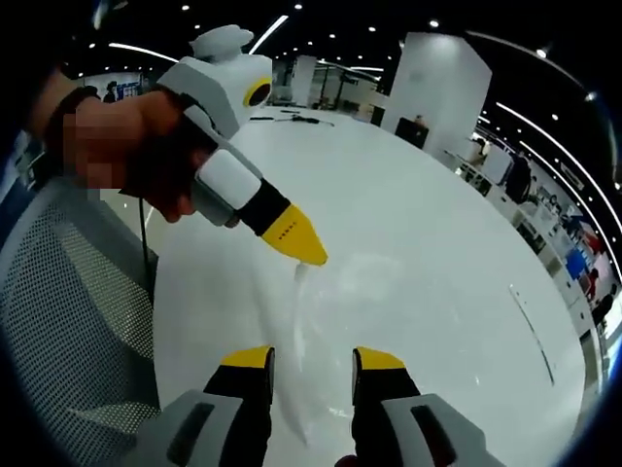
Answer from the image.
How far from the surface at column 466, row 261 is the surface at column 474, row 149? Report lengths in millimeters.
2153 millimeters

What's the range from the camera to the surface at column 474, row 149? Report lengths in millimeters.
1487 millimeters

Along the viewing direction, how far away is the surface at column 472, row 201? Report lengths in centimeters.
61.5 centimeters

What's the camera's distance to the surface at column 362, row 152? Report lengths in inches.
24.9 inches

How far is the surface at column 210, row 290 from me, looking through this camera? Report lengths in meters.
0.186 meters

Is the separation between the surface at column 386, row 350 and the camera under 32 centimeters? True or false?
true

